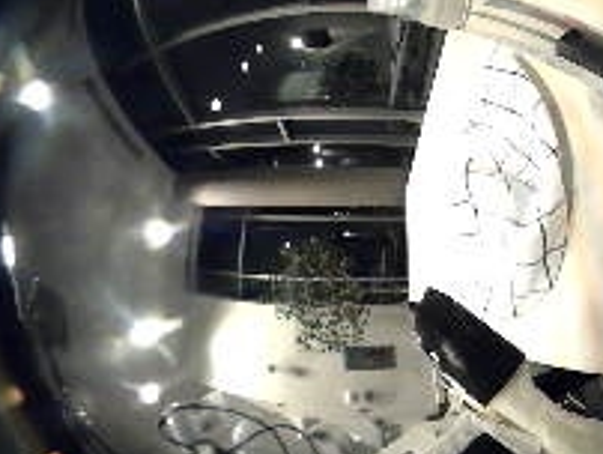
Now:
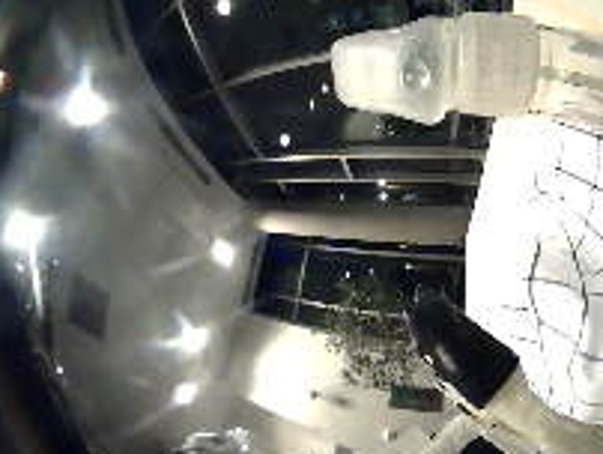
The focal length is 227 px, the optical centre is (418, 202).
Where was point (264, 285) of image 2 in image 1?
[204, 262]
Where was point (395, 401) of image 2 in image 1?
[351, 363]
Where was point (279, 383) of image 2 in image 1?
[235, 363]
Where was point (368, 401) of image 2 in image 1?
[325, 366]
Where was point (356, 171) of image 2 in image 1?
[292, 133]
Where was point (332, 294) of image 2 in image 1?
[276, 262]
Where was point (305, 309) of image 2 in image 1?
[250, 282]
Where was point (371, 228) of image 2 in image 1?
[304, 194]
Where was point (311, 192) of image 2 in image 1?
[245, 160]
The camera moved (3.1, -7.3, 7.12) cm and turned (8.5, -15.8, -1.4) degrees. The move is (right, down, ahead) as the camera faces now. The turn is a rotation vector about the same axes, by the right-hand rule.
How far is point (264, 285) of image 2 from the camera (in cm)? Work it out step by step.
Same point in image 1: (204, 262)
Lens distortion: too large to triangulate
Depth: about 370.6 cm
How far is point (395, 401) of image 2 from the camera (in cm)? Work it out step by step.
Same point in image 1: (351, 363)
Lens distortion: too large to triangulate
Depth: about 239.4 cm
